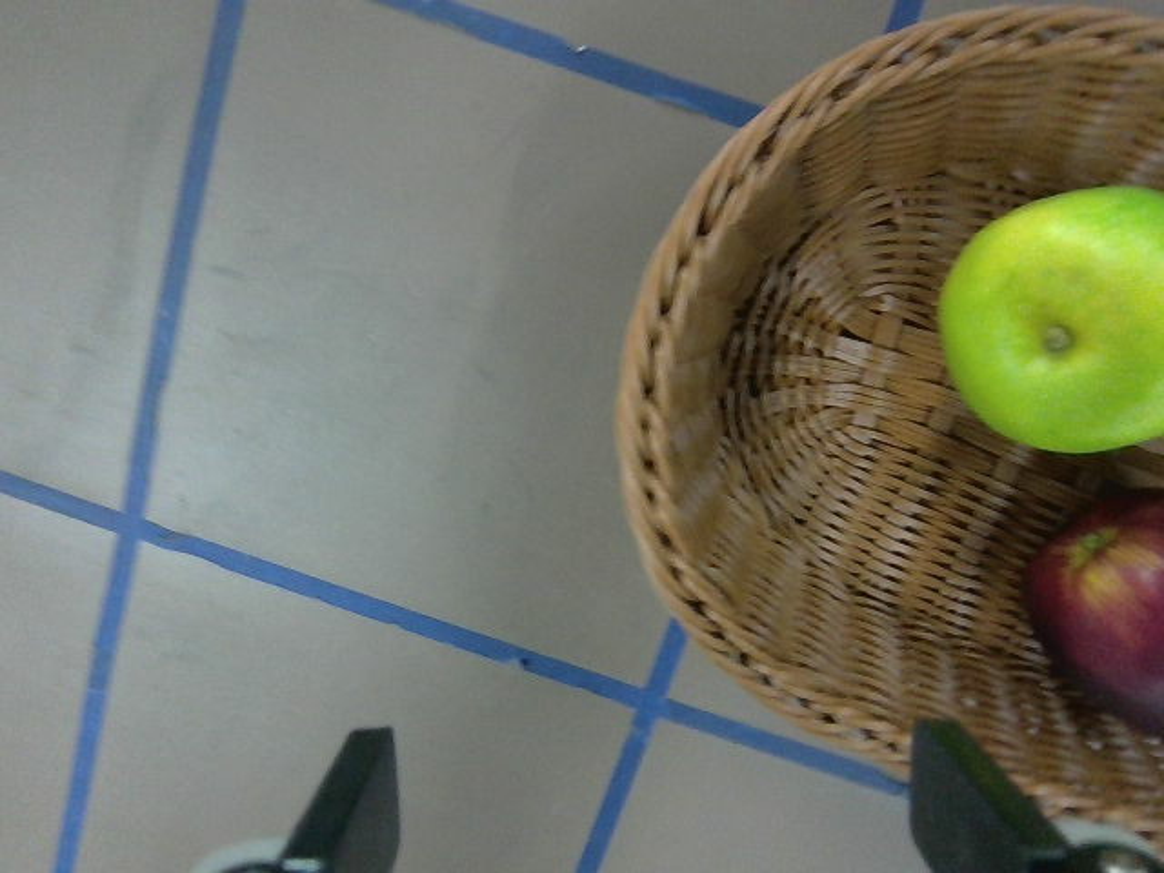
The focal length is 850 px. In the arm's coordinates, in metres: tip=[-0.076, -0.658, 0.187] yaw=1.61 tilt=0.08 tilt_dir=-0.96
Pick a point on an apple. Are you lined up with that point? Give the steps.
Apple: pixel (1052, 291)
Where the gripper would land: (646, 560)
Offset right in the image ≈ 0.117 m
Offset up in the image ≈ 0.082 m
Image right, in the arm's axes = (cos(yaw), sin(yaw)) = (cos(1.61), sin(1.61)) = (-0.039, 0.999)
Image up, in the arm's axes = (-sin(yaw), cos(yaw)) = (-0.999, -0.039)
Move = offset right * image right + offset up * image up = 0.117 * (-0.039, 0.999) + 0.082 * (-0.999, -0.039) = (-0.086, 0.114) m
Goal = tip + move = (-0.076, -0.658) + (-0.086, 0.114) = (-0.162, -0.544) m
Distance to move = sqrt((-0.086)^2 + 0.114^2) = 0.143 m
Lined up (within 0.02 m)? 0.143 >= 0.02, so no
